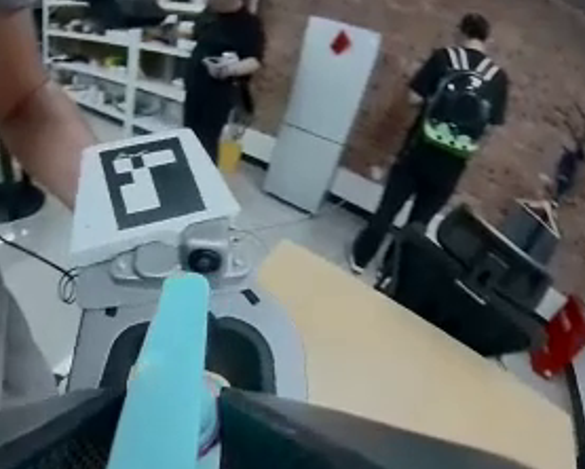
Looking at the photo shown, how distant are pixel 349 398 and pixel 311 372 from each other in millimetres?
87

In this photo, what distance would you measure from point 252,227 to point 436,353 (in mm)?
1758

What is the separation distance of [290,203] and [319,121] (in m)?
0.763

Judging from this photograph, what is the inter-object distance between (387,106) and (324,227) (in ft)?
3.827

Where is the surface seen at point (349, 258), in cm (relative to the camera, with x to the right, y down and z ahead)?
(42.5, 17.8, 248.0)

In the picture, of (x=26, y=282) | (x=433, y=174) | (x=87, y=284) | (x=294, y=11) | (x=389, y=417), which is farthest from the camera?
(x=294, y=11)

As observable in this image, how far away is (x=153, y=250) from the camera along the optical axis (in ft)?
0.522

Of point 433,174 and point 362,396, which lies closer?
point 362,396

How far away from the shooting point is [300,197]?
2742mm

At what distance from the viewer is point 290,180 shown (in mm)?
2714

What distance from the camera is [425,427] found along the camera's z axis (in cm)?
60.9

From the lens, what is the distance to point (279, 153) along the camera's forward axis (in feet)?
8.681

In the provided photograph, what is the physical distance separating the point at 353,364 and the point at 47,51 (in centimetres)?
529.3

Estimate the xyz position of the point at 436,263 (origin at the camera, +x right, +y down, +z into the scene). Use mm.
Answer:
(398, 76, 915)

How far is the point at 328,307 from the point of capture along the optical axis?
2.586 ft

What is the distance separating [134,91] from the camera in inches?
115.98

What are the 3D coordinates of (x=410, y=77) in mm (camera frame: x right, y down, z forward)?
(1028, -1257, 2598)

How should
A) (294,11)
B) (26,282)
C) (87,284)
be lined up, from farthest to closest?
(294,11), (26,282), (87,284)

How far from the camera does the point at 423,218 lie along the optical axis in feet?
6.643

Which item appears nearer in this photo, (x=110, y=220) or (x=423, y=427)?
(x=110, y=220)

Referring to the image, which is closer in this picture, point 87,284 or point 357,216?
point 87,284

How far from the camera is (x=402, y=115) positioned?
2741 millimetres

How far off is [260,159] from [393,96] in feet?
4.631
